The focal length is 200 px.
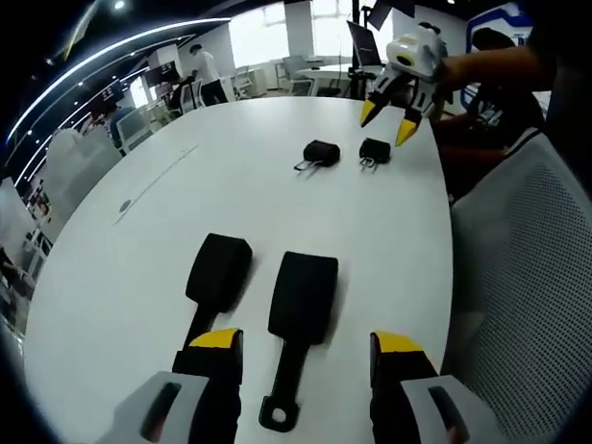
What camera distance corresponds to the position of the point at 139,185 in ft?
1.211

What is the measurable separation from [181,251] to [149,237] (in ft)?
0.270

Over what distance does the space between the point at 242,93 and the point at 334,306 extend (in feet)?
14.488

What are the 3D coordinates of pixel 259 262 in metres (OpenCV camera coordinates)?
(-0.039, 0.042, 0.206)

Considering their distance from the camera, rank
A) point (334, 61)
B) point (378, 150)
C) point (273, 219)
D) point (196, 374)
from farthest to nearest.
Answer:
point (334, 61), point (378, 150), point (273, 219), point (196, 374)

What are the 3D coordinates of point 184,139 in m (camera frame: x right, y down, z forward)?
(-0.330, -0.246, 0.502)

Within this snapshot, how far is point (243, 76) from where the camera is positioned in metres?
3.334

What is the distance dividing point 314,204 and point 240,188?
0.116m

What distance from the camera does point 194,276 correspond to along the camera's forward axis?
17.2 cm

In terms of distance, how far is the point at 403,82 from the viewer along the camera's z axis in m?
0.237

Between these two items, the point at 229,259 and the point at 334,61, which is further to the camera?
the point at 334,61

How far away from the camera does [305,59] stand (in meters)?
1.917

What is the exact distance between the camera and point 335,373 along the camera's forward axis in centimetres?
12.8

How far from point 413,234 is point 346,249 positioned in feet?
0.278

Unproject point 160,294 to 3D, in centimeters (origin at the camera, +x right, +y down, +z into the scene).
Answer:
(-16.0, 8.1, 18.9)

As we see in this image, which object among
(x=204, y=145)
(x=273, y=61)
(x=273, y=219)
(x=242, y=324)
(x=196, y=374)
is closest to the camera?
(x=196, y=374)

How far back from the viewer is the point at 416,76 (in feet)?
0.691

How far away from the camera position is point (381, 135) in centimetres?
38.3

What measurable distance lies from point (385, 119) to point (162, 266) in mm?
572

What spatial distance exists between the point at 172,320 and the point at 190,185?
236mm

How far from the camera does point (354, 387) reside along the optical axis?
0.384 feet

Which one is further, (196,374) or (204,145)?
(204,145)

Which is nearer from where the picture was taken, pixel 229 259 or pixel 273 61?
pixel 229 259
